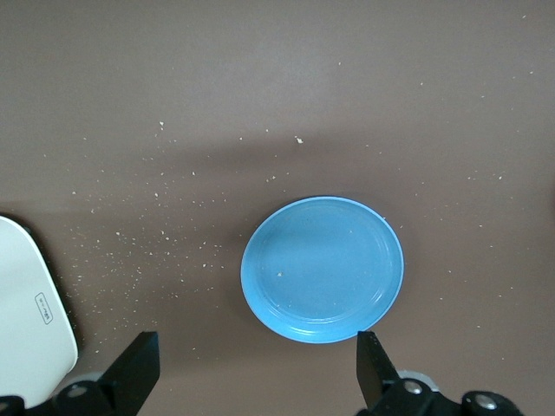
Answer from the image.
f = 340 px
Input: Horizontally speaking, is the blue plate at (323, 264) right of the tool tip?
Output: yes
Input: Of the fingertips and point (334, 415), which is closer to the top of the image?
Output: The fingertips are closer to the top edge than point (334, 415).
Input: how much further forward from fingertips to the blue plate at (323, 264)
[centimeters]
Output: Close to 25.9 centimeters.
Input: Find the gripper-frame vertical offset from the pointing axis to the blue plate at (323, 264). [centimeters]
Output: Shift 2.8 centimeters down.
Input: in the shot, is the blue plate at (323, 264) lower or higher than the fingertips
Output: The blue plate at (323, 264) is higher in the shot.
